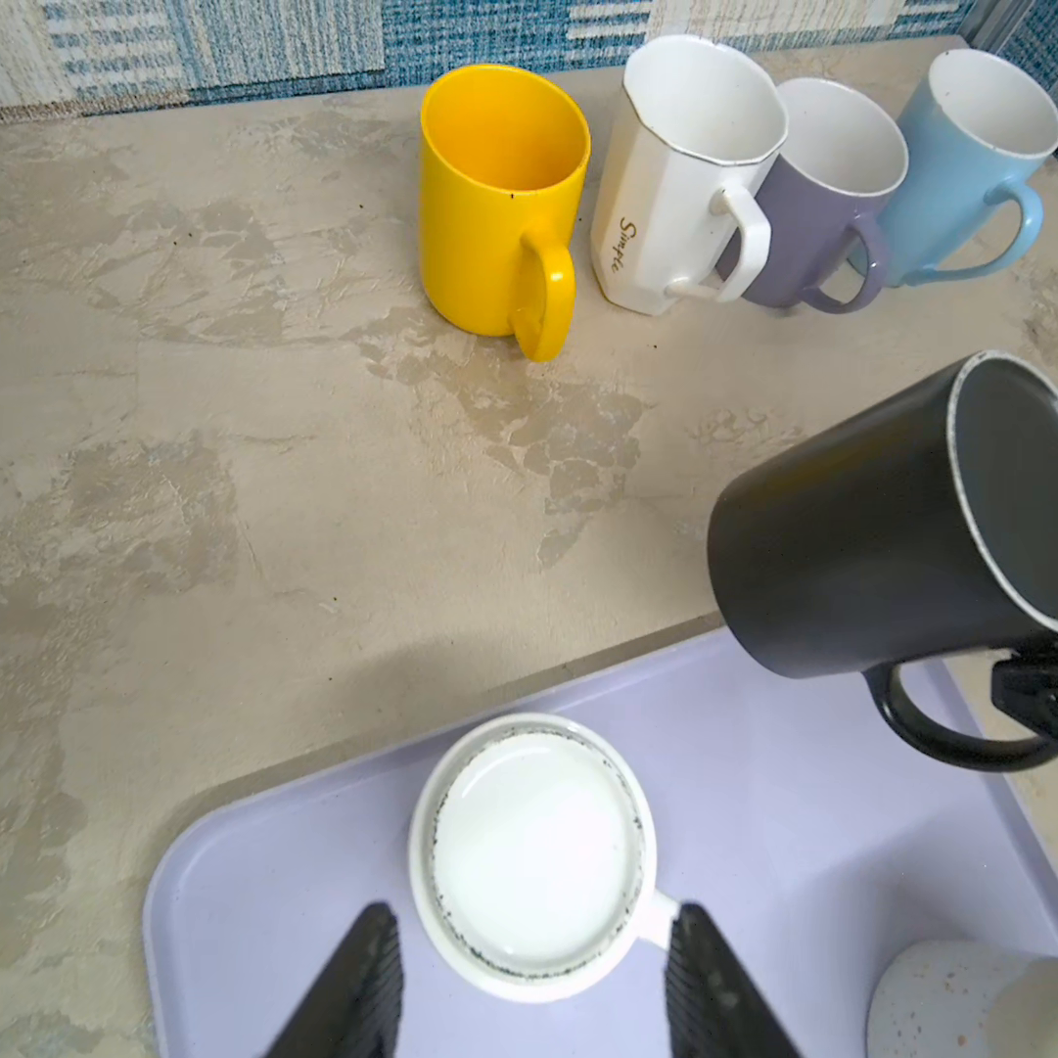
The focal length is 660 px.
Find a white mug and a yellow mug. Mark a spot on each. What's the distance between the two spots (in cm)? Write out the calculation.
White mug: at (529, 829), depth: about 21.4 cm
Yellow mug: at (503, 128), depth: about 34.0 cm
Offset in the image plane: about 29.2 cm
Depth offset = 34.0 - 21.4 = 12.6 cm
Distance = sqrt(offset in the image plane^2 + depth offset^2) = sqrt(29.2^2 + 12.6^2) = 31.8 cm
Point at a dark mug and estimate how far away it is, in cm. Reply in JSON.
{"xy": [921, 535], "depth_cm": 17.8}
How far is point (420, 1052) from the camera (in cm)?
25.4
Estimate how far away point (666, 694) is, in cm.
32.2
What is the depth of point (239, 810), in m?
0.267
